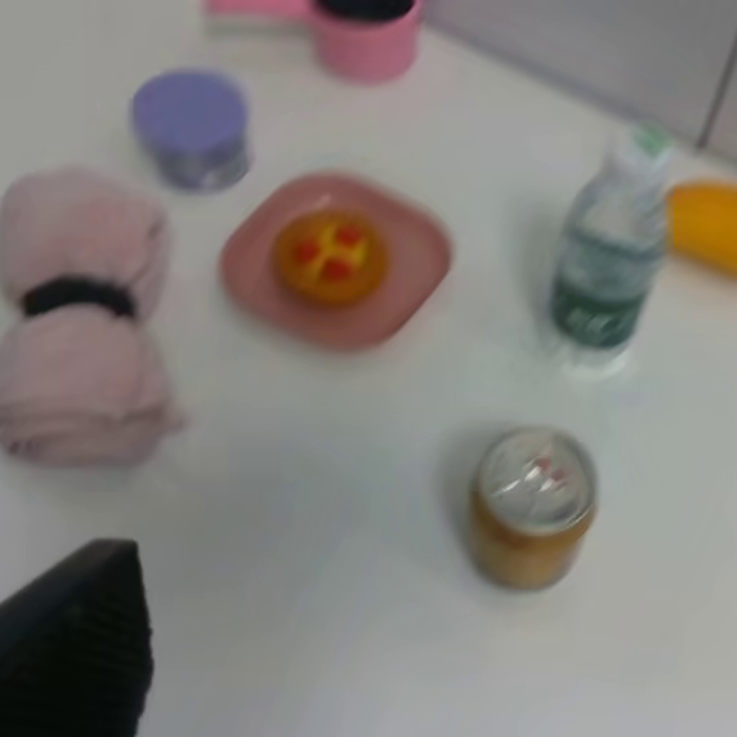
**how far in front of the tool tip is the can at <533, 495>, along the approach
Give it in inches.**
Only counting the approach direction, the can at <533, 495> is forward of the fingertip plane by 11.6 inches.

